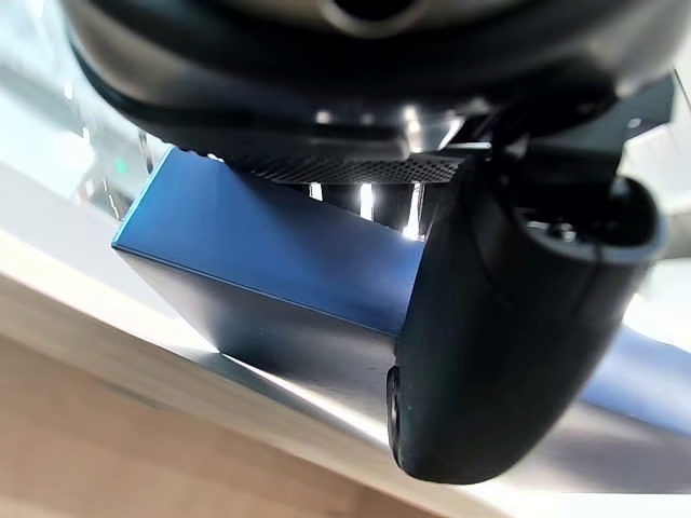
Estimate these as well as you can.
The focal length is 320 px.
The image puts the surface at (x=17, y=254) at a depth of 115 mm.
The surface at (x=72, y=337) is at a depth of 125 mm.
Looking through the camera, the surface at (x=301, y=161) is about 73 mm away.
